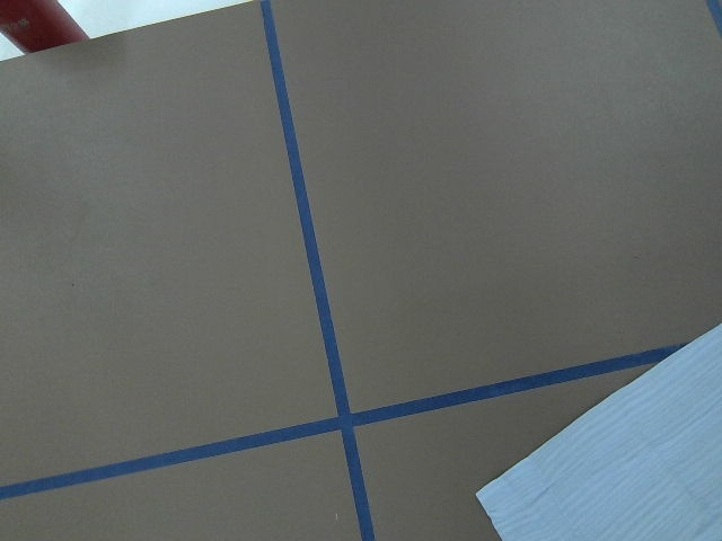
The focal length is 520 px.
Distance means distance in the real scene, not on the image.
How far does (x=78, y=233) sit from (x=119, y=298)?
0.072 meters

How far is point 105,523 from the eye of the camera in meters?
0.408

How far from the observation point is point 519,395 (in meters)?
0.408

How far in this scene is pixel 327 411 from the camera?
16.35 inches

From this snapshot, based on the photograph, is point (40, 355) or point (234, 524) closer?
point (234, 524)

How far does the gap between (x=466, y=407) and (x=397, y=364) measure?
0.062 meters

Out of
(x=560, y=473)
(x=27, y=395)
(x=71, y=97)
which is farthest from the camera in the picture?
(x=71, y=97)

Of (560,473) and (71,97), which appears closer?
(560,473)

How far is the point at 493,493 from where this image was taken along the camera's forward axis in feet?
1.293

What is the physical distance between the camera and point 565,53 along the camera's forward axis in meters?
0.468

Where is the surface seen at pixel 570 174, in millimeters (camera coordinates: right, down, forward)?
(177, -84, 444)

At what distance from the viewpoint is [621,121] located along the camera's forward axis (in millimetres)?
451

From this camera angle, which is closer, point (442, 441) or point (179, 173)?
point (442, 441)

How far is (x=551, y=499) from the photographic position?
0.390 m

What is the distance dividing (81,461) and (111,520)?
52 mm

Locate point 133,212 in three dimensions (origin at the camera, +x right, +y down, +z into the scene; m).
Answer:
(-0.201, -0.054, 0.463)

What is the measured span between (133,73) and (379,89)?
0.233 metres

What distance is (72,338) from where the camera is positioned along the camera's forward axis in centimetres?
44.2

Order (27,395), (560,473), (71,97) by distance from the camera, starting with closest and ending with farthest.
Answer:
1. (560,473)
2. (27,395)
3. (71,97)

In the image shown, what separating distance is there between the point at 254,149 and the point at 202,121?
2.25 inches

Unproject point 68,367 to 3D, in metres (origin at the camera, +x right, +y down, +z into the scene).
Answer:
(-0.244, 0.079, 0.437)

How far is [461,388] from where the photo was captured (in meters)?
0.412

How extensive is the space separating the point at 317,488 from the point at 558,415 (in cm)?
19.4
